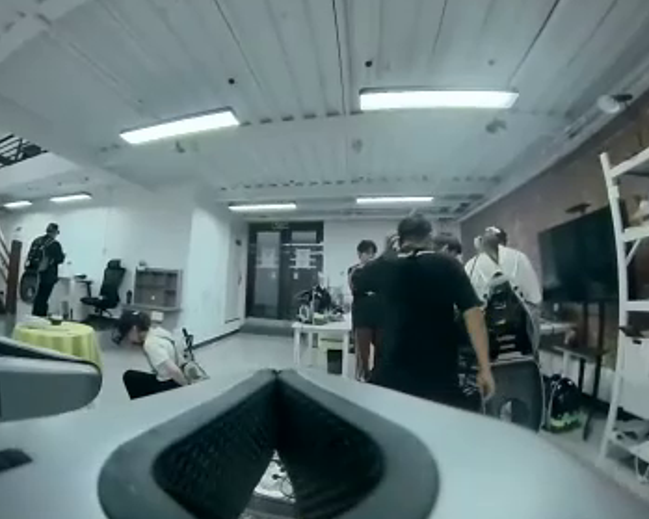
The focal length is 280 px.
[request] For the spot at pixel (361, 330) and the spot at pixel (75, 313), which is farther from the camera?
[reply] spot at pixel (75, 313)
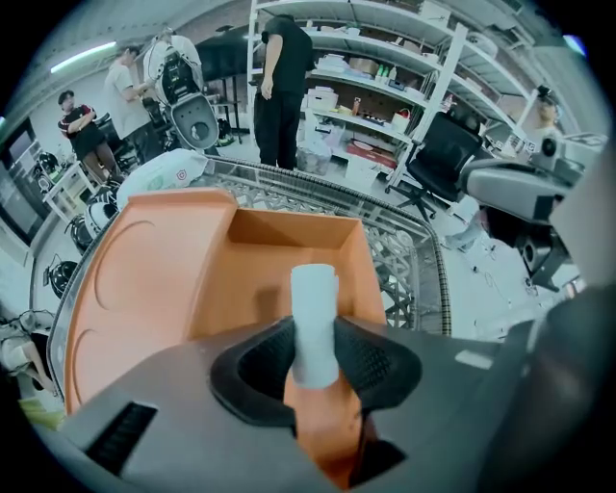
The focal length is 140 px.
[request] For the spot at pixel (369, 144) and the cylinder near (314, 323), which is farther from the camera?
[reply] spot at pixel (369, 144)
